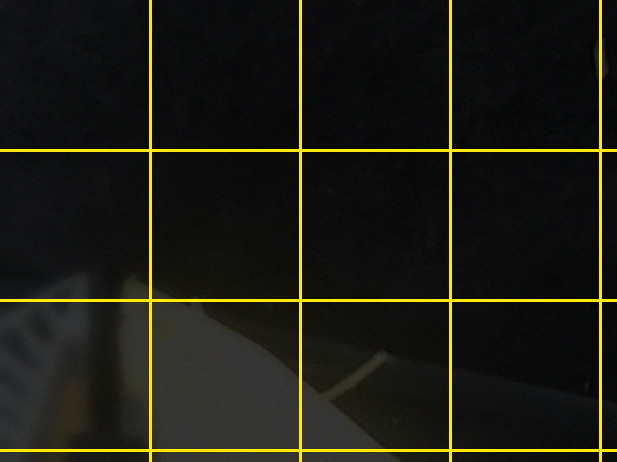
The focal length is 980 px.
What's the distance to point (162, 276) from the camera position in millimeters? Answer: 109 millimeters.
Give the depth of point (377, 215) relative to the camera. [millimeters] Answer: 108 millimeters.
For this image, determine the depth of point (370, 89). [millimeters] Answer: 103 millimeters.
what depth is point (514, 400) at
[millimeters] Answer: 117 millimeters.
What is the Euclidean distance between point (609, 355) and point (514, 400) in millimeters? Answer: 12 millimeters.
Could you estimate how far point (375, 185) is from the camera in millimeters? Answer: 107 millimeters.
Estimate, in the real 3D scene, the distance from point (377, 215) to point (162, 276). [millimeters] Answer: 25 millimeters.
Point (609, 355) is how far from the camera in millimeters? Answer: 117 millimeters.
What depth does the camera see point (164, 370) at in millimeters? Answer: 101 millimeters.
